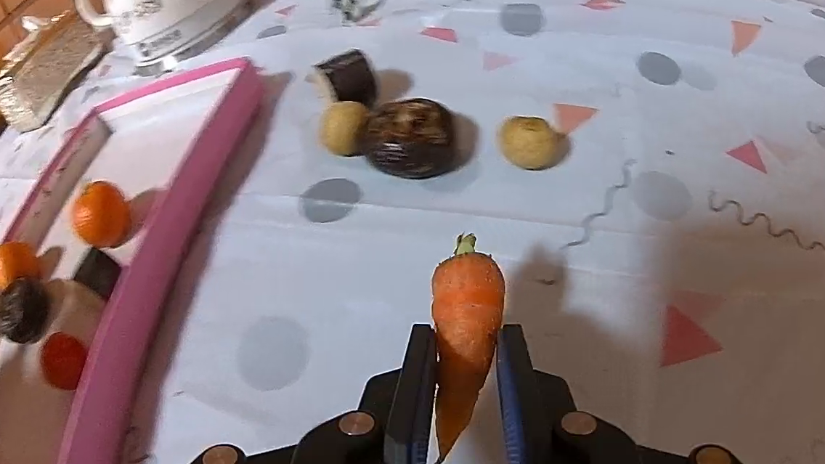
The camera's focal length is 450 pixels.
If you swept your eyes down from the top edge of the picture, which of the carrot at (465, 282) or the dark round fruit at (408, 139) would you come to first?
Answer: The dark round fruit
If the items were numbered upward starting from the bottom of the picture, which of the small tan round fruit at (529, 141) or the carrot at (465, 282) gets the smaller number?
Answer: The carrot
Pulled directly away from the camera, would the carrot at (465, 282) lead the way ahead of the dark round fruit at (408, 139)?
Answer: No
